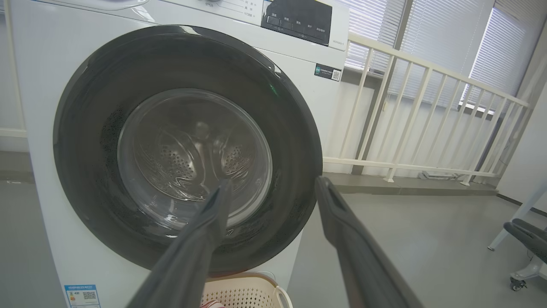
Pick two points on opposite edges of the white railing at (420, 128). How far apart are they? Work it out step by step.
Real span ≈ 93.0 cm
Edges: (407, 169), (441, 66)
Apparent span = √((441 − 407)² + (169 − 66)²) = 108 px
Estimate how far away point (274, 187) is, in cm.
45.8
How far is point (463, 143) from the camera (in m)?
2.170
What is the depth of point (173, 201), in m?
0.515
